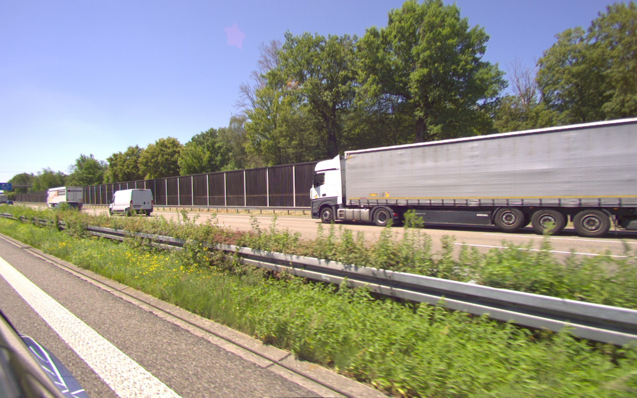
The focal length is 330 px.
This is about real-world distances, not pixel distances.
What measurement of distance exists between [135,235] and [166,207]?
73.1 ft

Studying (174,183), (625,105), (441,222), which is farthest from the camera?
(174,183)

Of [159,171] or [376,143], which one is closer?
[376,143]

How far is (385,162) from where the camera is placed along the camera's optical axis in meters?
16.9

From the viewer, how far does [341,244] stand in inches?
410

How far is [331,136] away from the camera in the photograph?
4614cm

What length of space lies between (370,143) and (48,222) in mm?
31594

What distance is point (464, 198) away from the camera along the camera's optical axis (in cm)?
1446

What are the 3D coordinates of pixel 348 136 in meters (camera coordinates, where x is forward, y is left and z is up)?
(47.13, -4.91, 8.56)

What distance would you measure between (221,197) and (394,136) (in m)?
24.0

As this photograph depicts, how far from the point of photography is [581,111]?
3526 centimetres

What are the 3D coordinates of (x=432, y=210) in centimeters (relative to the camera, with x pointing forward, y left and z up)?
(1614, -582, -60)

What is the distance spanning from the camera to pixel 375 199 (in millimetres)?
17295

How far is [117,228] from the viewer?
31.0ft

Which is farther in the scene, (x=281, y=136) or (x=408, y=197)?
(x=281, y=136)

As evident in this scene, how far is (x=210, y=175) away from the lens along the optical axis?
43.2 meters

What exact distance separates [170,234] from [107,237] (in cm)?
397

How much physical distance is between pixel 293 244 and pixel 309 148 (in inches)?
1241

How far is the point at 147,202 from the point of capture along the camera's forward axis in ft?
92.5

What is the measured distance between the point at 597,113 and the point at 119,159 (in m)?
75.1

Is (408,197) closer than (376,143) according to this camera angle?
Yes

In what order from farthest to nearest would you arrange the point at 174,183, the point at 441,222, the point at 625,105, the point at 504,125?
the point at 174,183, the point at 504,125, the point at 625,105, the point at 441,222

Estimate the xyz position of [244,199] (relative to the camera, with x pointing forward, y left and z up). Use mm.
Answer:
(38451, 8099, -221)
